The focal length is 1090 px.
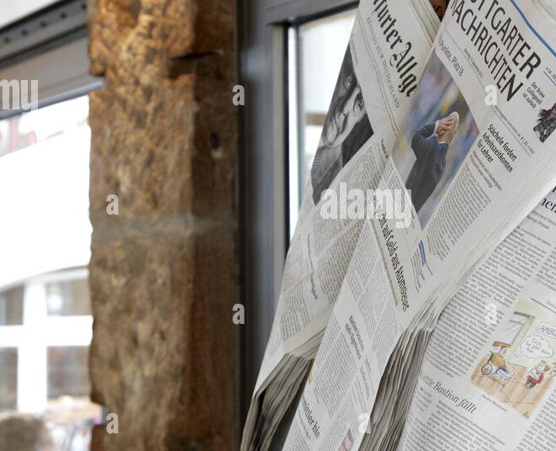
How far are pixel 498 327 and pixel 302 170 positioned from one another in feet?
2.84

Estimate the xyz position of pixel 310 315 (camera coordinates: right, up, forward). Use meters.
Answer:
(0.03, -0.07, 0.84)

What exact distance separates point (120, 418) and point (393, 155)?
101 centimetres

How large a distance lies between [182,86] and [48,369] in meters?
0.98

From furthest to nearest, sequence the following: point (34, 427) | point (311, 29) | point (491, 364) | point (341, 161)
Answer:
1. point (34, 427)
2. point (311, 29)
3. point (341, 161)
4. point (491, 364)

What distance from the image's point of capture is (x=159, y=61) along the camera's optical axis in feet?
5.26

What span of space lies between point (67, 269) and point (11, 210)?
278 mm

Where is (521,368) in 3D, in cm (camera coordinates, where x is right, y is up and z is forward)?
(15, -9, 67)

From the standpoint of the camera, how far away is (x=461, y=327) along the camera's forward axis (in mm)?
697

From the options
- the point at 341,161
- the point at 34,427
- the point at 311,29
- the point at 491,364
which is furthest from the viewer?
the point at 34,427

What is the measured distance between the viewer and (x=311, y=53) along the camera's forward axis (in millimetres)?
1519

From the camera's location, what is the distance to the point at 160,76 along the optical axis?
1.60 metres

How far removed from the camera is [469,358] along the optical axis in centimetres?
69

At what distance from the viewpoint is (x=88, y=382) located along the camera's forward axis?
7.06ft

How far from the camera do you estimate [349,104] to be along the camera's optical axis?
0.86 m

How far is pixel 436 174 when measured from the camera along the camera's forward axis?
0.71 meters

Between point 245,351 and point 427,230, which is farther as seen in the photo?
point 245,351

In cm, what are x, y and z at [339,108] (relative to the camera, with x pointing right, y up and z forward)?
(5, 9, 87)

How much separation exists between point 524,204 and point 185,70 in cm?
101

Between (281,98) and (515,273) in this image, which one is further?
(281,98)

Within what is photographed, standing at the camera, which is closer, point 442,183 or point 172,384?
point 442,183

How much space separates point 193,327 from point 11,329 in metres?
0.98

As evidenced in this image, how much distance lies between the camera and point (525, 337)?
26.5 inches
